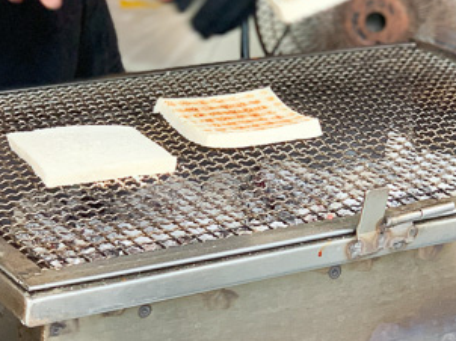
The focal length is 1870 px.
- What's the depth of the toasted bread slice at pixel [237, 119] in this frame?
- 1.40 meters
